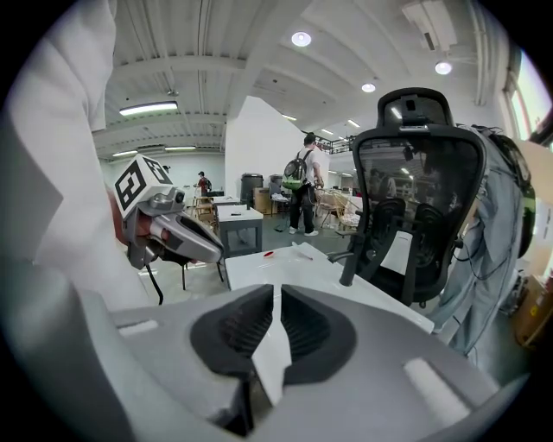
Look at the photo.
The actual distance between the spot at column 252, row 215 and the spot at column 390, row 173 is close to 113.7 cm.
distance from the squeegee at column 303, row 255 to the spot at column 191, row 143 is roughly 549.2 cm
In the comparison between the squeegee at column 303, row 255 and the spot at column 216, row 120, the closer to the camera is the squeegee at column 303, row 255.
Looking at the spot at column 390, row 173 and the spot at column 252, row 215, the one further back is the spot at column 252, row 215.
